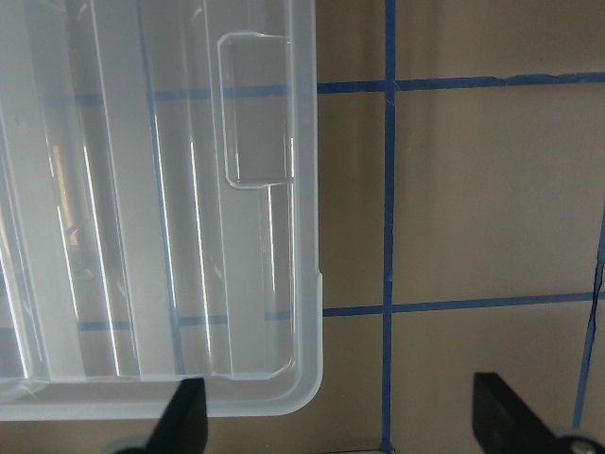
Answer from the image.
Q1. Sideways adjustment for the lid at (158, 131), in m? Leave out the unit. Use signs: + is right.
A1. -0.157

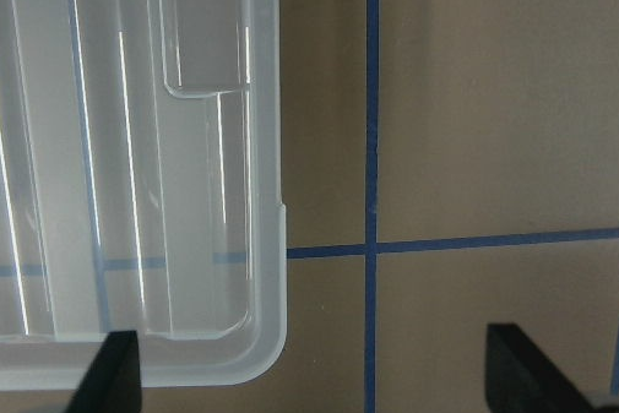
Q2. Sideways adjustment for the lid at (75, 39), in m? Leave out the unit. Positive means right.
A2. -0.162

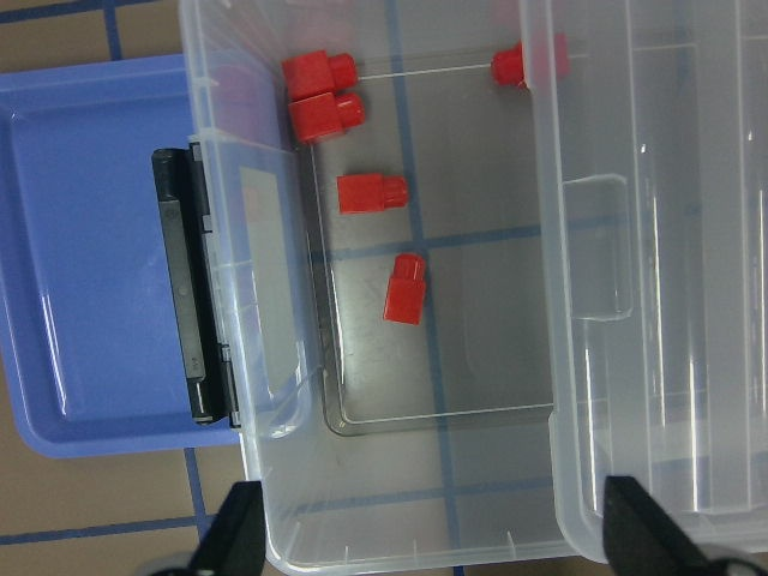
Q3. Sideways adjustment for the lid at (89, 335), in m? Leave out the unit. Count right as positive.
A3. -0.285

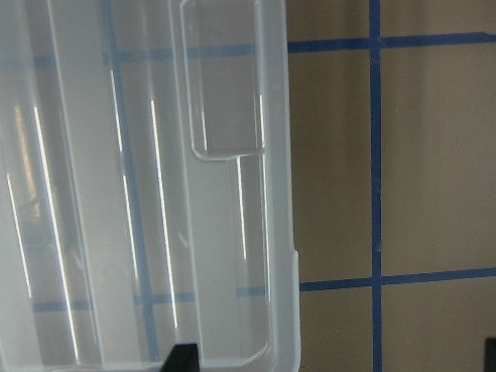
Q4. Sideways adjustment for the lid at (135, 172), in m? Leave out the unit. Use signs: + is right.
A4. -0.174

